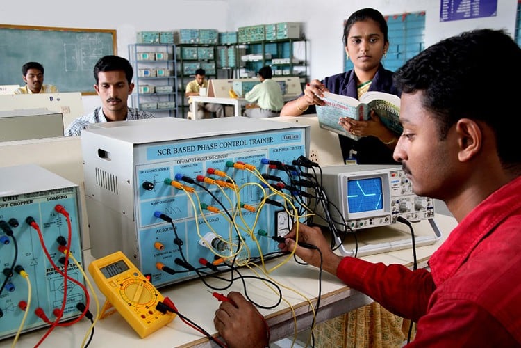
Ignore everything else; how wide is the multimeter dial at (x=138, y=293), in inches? 2.4 inches
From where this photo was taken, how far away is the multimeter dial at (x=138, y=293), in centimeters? 155.8 centimeters
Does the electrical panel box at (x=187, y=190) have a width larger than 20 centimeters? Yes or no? Yes
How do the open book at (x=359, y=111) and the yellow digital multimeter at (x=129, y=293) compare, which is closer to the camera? The yellow digital multimeter
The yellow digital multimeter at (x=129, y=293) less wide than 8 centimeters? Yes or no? No
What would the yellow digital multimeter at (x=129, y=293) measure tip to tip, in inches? 7.7 inches
